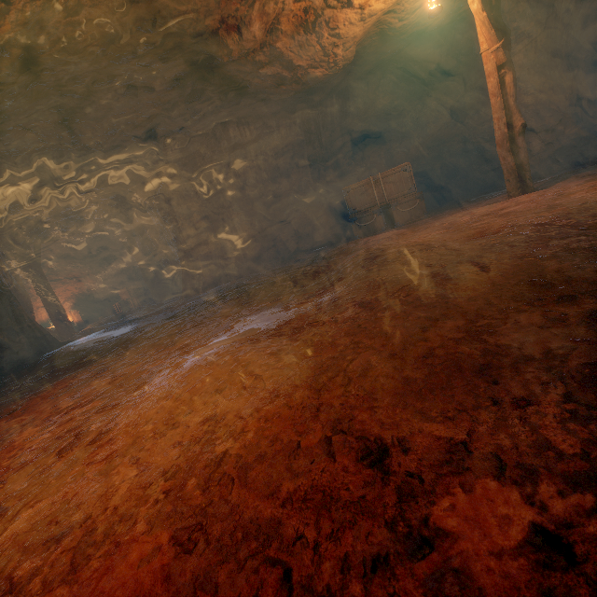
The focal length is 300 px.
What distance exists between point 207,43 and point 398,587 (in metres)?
7.77

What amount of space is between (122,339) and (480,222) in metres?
6.45

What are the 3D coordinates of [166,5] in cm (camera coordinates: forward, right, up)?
(461, -204, 453)

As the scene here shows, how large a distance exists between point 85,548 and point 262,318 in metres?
2.53

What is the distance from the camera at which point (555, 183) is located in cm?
636

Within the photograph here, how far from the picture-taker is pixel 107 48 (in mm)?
5168

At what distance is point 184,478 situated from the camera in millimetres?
1255

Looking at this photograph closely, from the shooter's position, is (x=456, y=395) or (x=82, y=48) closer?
(x=456, y=395)

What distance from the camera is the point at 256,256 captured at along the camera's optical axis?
12.2 meters

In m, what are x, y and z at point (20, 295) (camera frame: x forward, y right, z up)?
(10.11, -9.43, 0.11)

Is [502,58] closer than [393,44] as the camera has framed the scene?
Yes

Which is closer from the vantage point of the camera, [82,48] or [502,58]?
[82,48]

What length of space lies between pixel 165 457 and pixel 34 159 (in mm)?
10499

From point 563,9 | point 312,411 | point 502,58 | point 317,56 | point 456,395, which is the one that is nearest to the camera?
point 456,395

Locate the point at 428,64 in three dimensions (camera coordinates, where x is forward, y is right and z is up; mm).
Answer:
(9625, 4196, 7535)

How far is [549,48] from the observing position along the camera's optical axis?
812 centimetres

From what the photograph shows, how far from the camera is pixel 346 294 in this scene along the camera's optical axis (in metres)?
3.00

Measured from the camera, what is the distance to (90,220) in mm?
13555

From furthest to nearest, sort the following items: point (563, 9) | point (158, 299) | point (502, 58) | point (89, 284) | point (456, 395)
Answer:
point (89, 284), point (158, 299), point (563, 9), point (502, 58), point (456, 395)

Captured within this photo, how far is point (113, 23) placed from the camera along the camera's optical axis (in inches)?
186

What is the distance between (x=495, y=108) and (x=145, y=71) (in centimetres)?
726

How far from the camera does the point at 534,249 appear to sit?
2484 millimetres

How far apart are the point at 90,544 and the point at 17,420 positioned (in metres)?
2.76
